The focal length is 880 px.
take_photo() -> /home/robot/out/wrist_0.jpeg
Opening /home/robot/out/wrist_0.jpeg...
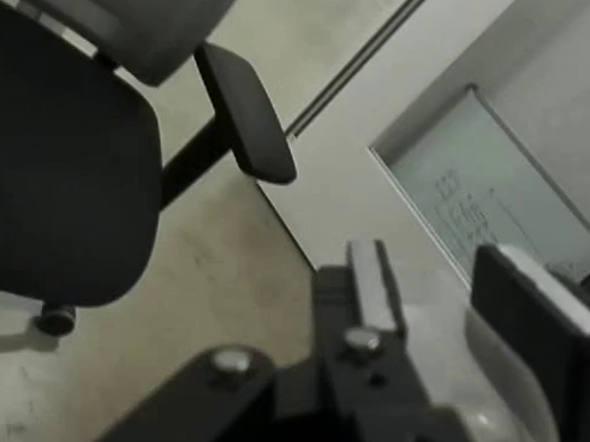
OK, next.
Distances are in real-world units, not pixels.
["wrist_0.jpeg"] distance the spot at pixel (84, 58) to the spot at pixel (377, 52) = 1.1 meters
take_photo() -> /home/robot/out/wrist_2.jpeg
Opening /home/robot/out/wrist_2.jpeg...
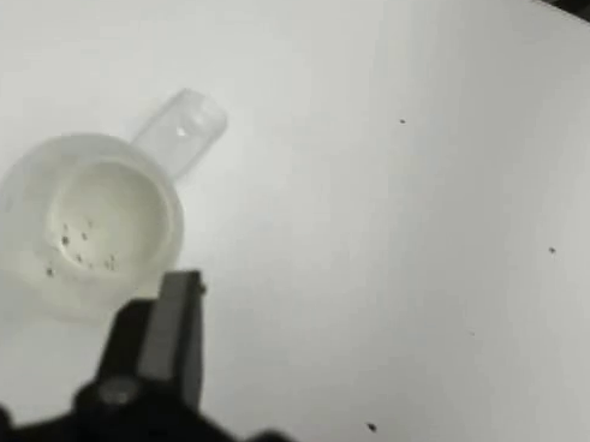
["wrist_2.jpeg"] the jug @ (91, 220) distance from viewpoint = 0.5 meters
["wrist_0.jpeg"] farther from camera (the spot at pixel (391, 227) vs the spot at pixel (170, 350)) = the spot at pixel (391, 227)
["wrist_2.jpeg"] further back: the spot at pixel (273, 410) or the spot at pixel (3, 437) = the spot at pixel (273, 410)
